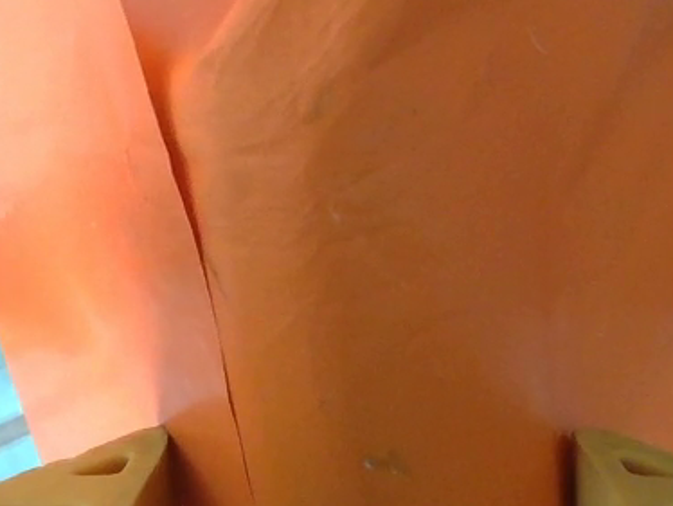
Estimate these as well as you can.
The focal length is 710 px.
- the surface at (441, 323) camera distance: 7.4 cm
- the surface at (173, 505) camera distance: 8.7 cm
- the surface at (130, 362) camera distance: 10.1 cm
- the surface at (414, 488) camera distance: 7.7 cm
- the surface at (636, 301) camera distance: 9.5 cm
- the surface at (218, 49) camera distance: 6.1 cm
